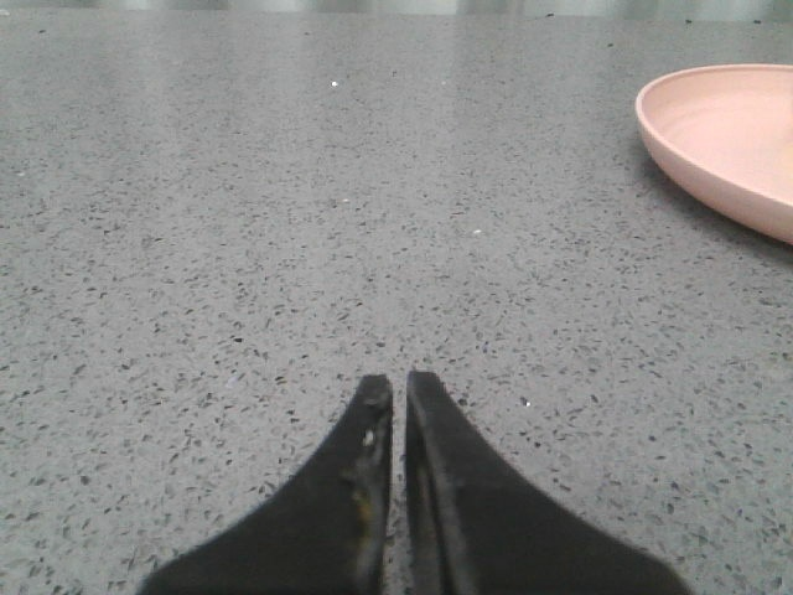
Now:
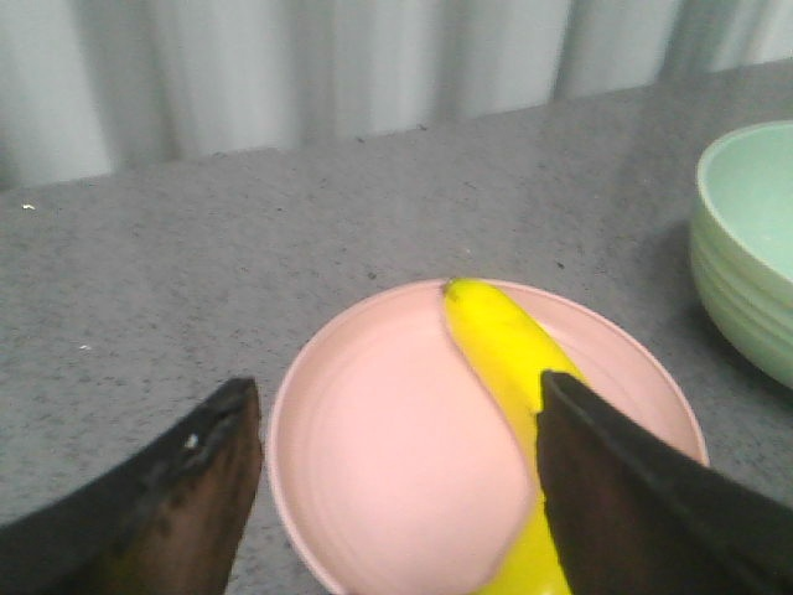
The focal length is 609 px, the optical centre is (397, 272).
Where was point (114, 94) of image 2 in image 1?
out of view
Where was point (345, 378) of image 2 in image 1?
[691, 127]
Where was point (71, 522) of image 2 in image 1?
on the gripper
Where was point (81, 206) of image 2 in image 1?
[439, 31]
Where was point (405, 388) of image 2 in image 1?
[756, 144]
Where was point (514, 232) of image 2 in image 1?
out of view
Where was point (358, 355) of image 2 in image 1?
[706, 116]
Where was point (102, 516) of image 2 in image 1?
on the gripper
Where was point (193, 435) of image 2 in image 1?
on the gripper
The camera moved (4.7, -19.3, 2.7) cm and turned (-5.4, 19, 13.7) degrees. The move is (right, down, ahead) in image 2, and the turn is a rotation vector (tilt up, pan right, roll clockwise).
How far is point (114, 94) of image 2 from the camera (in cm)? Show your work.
In image 1: out of view, so can't triangulate
Depth ≈ 48.7 cm
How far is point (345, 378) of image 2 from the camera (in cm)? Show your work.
In image 1: (691, 127)
Lens distortion: small
Without the rotation = (691, 127) rotated by (5.4, -19, -13.7) degrees = (430, 41)
Parallax in y = 41 - 378 = -337 px
Pixels from centre = 41 - 272 = -231 px
Depth = (focal length · move down - pixels from centre · move ahead) / parallax = (609 · (-19.3) - (-231) · 2.7) / (-337) = (-11753.7 - (-623.7)) / (-337) = -11130 / (-337) = 33.0 cm
